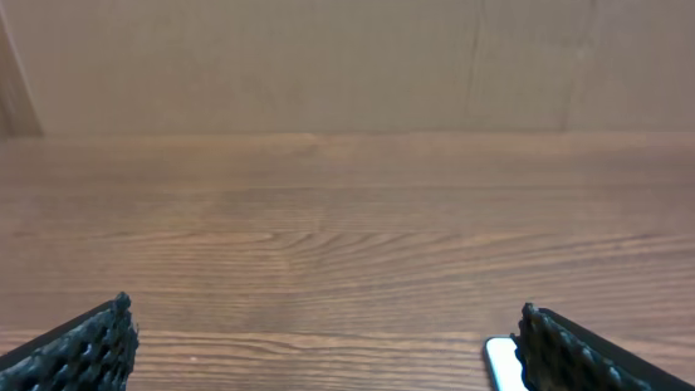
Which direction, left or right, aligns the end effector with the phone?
right

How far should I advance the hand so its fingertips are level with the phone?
approximately 124 millimetres

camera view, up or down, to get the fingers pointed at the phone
down

